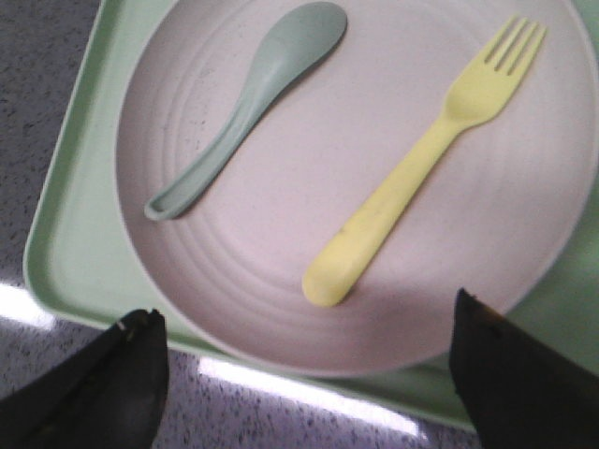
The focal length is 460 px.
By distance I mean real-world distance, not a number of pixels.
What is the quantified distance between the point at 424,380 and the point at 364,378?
26mm

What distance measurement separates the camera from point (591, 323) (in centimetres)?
19.2

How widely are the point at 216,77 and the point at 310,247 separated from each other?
0.114m

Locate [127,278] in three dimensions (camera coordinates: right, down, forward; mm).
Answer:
(-94, 36, 259)

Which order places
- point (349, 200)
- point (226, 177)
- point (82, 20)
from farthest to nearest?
point (82, 20)
point (226, 177)
point (349, 200)

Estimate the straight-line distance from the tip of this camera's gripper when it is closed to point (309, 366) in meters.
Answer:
0.079

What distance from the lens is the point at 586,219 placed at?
0.661 ft

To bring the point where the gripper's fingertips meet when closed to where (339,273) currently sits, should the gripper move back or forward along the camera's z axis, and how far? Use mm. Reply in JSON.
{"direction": "forward", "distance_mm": 99}

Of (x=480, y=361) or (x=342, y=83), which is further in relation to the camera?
(x=342, y=83)

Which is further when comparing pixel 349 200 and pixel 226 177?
pixel 226 177

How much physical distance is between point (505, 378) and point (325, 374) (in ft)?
0.352

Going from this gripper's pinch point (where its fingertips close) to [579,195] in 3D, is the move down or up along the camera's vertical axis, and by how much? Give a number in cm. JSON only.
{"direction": "up", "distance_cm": 3.9}

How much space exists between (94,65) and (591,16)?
0.920 ft

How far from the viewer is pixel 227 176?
9.90 inches

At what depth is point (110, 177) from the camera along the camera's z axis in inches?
10.93

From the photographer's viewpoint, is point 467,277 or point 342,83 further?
point 342,83

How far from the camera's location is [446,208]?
8.54 inches

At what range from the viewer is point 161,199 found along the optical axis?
245 millimetres

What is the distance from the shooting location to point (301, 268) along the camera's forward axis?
229 mm

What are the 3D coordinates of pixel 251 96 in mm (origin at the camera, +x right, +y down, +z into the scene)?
(-24, -63, 249)

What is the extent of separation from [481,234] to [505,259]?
0.073 ft

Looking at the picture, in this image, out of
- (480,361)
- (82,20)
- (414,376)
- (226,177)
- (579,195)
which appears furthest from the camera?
(82,20)

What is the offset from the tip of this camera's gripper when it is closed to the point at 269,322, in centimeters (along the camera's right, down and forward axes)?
(-1.6, 1.8, 9.6)

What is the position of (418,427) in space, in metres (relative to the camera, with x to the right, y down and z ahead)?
(0.054, 0.094, 0.204)

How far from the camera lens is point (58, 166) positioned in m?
0.284

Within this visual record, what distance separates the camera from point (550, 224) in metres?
0.180

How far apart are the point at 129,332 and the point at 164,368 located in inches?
0.88
